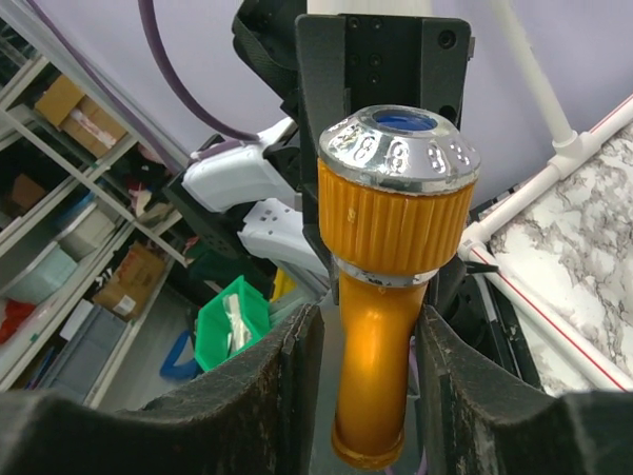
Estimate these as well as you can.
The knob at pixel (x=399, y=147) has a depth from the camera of 0.093 m.
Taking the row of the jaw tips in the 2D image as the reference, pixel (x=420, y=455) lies below it.
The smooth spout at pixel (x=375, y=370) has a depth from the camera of 0.109 m.
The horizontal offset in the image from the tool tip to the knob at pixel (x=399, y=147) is 0.008 m right.
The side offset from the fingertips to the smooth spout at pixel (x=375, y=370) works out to 0.003 m right.
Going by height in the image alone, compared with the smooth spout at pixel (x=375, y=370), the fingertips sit higher.
